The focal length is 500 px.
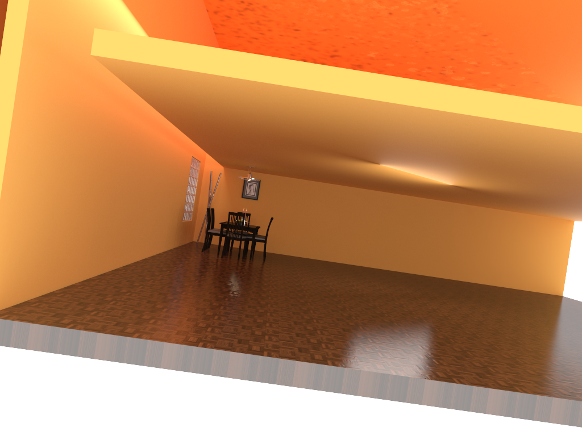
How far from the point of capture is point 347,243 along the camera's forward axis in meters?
11.2

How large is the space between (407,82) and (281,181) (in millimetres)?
8027

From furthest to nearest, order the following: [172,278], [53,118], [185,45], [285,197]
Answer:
[285,197] > [172,278] > [53,118] > [185,45]

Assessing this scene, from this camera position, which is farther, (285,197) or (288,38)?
(285,197)

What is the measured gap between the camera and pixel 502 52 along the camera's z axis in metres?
8.62

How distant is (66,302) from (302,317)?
1983mm

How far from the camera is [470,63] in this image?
370 inches

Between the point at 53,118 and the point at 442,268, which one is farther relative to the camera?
the point at 442,268

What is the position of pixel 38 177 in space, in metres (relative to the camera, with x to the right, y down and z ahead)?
(-1.80, -0.29, 3.59)

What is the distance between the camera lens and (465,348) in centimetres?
433

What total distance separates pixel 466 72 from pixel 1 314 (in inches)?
364

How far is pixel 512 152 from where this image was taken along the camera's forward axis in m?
4.26

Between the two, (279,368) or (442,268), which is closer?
(279,368)

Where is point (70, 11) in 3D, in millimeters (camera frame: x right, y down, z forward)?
(-1616, -1520, 3698)

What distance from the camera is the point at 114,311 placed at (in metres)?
3.77

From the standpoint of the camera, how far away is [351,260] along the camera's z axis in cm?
1124

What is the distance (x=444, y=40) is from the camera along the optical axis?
27.7 feet

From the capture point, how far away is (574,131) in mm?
3244

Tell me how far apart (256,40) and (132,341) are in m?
7.99

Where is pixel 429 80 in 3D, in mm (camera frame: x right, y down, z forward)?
(2972, -2947, 10778)

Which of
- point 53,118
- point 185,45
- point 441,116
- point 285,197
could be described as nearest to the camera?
point 185,45

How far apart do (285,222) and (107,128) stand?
6.64 meters

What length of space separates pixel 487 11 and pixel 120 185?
18.3 feet
